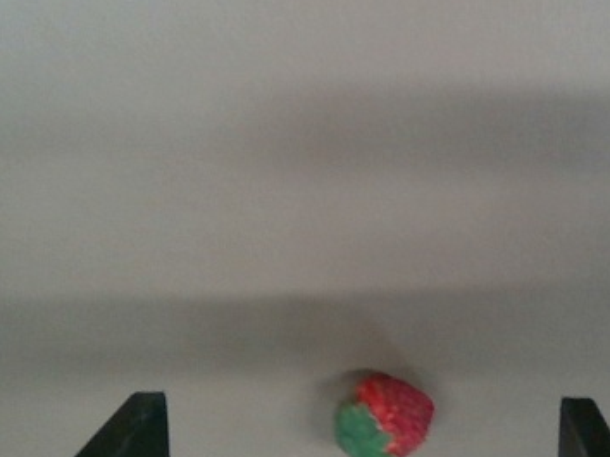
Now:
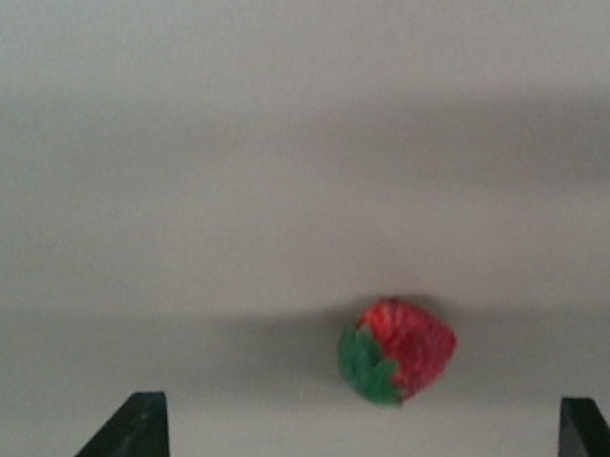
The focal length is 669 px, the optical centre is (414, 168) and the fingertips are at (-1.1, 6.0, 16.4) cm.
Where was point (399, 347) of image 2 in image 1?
[392, 420]
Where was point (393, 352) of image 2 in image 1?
[387, 425]
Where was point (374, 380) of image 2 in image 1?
[371, 451]
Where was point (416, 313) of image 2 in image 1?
[403, 388]
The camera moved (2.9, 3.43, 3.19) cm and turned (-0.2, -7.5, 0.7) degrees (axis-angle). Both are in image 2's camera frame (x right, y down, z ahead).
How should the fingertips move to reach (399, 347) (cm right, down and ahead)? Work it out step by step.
Same point in image 1: (392, 420)
Lens distortion: small
With the camera's turn undone = (392, 420) rotated by (0.2, 7.5, -0.7) degrees = (483, 418)
Parallax in x = 483 − 399 = 84 px
Pixels from centre = 483 − 414 = 69 px
Depth = (focal length × move right − pixels from centre × move ahead) ÷ parallax = (669 × 2.9 − 69 × 3.19) ÷ 84 = (1940.1 − 220.11) ÷ 84 = 1719.99 ÷ 84 = 20.5 cm
Right of the camera = (x − centre x) × depth ÷ focal length = (399 − 414) × 20.5 ÷ 669 = -0.5 cm
Down from the camera = (y − centre y) × depth ÷ focal length = (347 − 168) × 20.5 ÷ 669 = 5.5 cm
From the fingertips = (right, down, depth) − fingertips = (-0.5, 5.5, 20.5) − (-1.1, 6.0, 16.4) = (0.6, -0.5, 4.1) cm
Between the fingers? no
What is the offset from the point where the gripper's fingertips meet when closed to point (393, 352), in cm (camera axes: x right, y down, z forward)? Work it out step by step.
Same point in image 1: (387, 425)
Lens distortion: small
With the camera's turn undone = (387, 425) rotated by (0.2, 7.5, -0.7) degrees = (478, 423)
Parallax in x = 478 − 393 = 85 px
Pixels from centre = 478 − 414 = 64 px
Depth = (focal length × move right − pixels from centre × move ahead) ÷ parallax = (669 × 2.9 − 64 × 3.19) ÷ 85 = (1940.1 − 204.16) ÷ 85 = 1735.94 ÷ 85 = 20.4 cm
Right of the camera = (x − centre x) × depth ÷ focal length = (393 − 414) × 20.4 ÷ 669 = -0.6 cm
Down from the camera = (y − centre y) × depth ÷ focal length = (352 − 168) × 20.4 ÷ 669 = 5.6 cm
From the fingertips = (right, down, depth) − fingertips = (-0.6, 5.6, 20.4) − (-1.1, 6.0, 16.4) = (0.5, -0.4, 4.0) cm
Between the fingers? no
